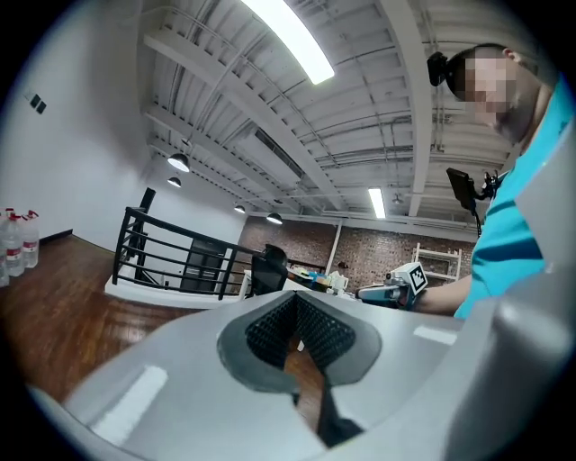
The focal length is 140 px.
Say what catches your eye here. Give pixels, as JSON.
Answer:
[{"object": "distant chair", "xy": [268, 270]}]

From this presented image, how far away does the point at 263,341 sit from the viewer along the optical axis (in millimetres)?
64
